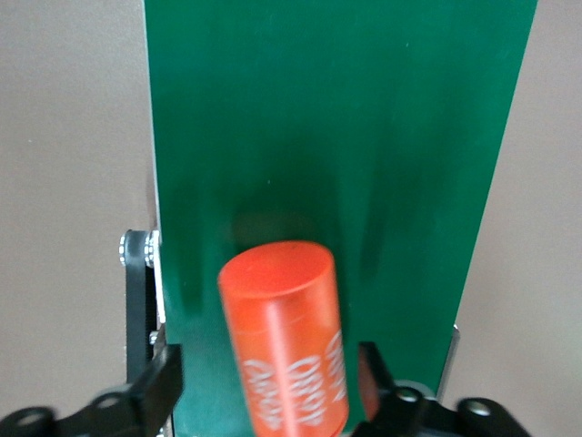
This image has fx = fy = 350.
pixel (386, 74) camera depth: 0.138 m
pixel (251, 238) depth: 0.156 m
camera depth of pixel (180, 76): 0.130 m
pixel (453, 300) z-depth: 0.179 m
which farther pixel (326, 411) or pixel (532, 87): Pixel (532, 87)
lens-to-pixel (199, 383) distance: 0.181 m
